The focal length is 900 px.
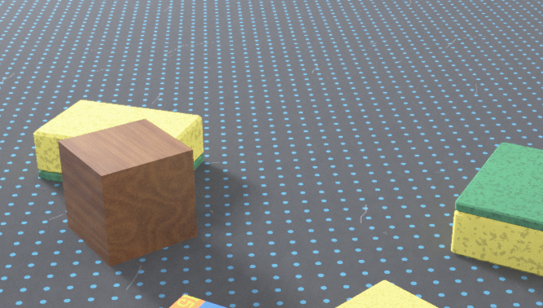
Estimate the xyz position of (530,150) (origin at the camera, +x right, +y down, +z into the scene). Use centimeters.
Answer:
(16.8, -0.2, 57.9)

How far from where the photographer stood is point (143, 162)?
513 millimetres

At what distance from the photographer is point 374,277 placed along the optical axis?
50.9cm

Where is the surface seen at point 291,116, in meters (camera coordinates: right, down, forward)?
(0.016, -0.030, 0.724)

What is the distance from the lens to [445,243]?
54.3 cm

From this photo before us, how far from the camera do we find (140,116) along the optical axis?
0.633 m

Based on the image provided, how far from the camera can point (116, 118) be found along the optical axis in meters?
0.631

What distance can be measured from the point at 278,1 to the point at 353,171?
0.447 meters

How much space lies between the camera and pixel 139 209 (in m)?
0.521

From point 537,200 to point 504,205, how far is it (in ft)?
0.072

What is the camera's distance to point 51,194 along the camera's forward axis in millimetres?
605

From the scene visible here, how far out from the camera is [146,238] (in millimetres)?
530

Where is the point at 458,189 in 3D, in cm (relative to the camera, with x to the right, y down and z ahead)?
(12.7, 2.4, 60.7)

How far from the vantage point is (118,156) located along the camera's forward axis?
521 millimetres

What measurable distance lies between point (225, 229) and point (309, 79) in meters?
0.274
